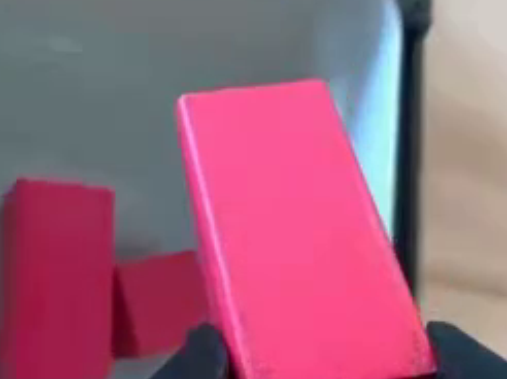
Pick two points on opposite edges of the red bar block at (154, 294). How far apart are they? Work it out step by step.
Real size ≈ 3.0 cm
Edge pixels: (149, 258), (162, 350)
Size in pixels = √((162 − 149)² + (350 − 258)²) = 93 px
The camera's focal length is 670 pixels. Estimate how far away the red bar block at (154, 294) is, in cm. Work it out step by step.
Depth = focal length × real size / size in pixels = 670 × 3.0 / 93 = 21.6 cm
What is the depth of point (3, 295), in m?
0.209
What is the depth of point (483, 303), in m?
0.344
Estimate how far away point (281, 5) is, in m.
0.240
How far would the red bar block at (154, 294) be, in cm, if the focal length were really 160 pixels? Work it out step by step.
Depth = focal length × real size / size in pixels = 160 × 3.0 / 93 = 5.2 cm
